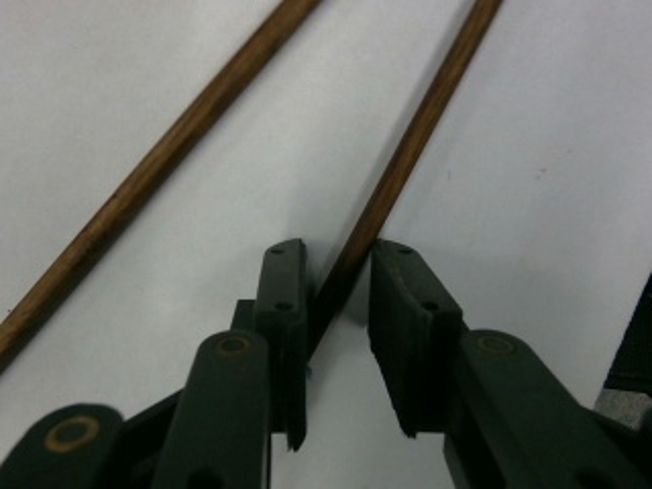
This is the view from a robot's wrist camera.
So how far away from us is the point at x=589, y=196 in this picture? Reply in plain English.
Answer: Somewhere near 11.0 cm.
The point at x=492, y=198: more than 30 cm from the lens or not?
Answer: No.
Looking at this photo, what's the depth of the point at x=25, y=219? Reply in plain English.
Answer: It's about 10.4 cm away.
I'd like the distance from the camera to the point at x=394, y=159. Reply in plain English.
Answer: About 10.5 cm from the camera.
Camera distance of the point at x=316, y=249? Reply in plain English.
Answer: 10.9 cm.
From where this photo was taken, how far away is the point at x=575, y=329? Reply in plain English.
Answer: About 11.8 cm from the camera.
